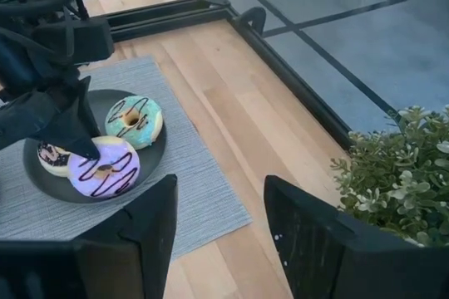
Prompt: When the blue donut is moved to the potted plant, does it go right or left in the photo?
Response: right

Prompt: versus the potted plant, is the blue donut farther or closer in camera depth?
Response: farther

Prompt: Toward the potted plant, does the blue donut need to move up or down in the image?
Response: down

